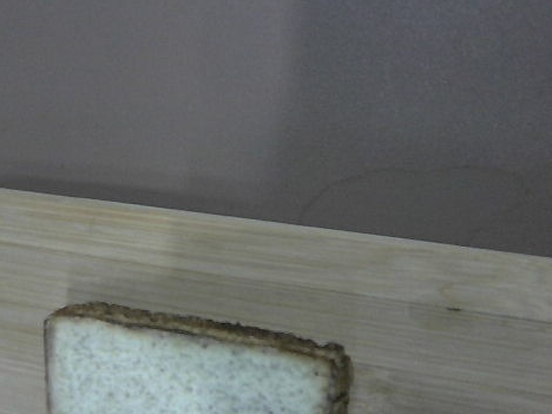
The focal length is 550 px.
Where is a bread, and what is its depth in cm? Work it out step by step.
Location: (159, 396)
Endpoints: (47, 391), (347, 391)
Size in pixels = 347 - 47 = 300 px
True size ~ 9.5 cm
Depth = focal length * true size / size in pixels = 550 * 9.5 / 300 = 17.4 cm
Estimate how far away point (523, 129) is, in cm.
18.6
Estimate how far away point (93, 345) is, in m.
0.167
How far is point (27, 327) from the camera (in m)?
0.211
